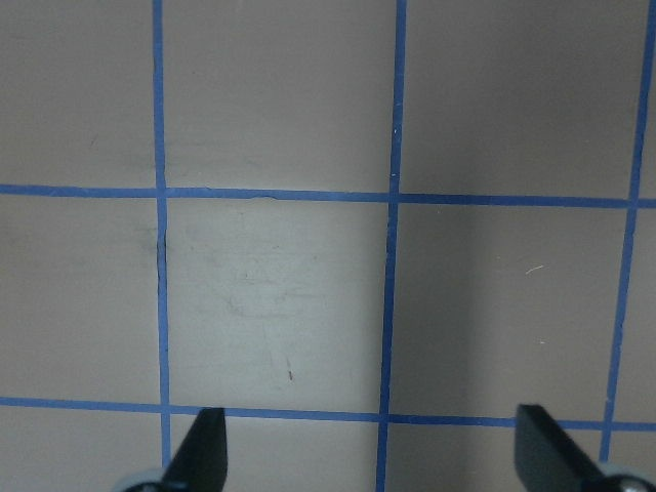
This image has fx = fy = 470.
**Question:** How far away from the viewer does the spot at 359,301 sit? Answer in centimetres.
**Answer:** I'd estimate 50.1 centimeters.

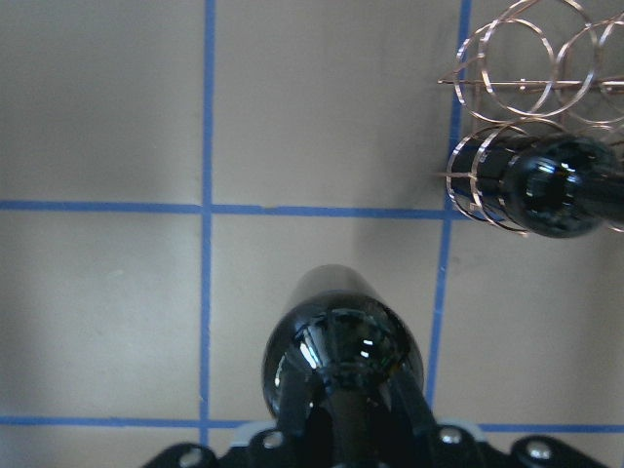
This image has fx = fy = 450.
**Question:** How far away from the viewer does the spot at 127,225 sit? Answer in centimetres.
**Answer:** I'd estimate 45.6 centimeters.

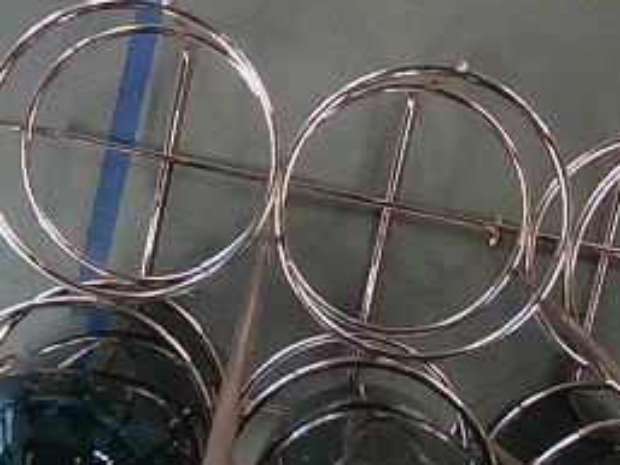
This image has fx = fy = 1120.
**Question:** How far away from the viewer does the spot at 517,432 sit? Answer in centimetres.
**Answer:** I'd estimate 39.6 centimeters.

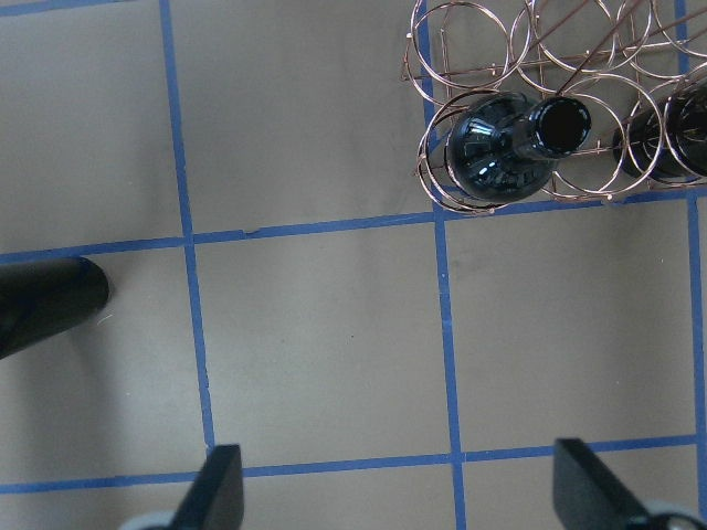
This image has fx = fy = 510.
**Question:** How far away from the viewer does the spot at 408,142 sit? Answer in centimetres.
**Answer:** I'd estimate 48.5 centimeters.

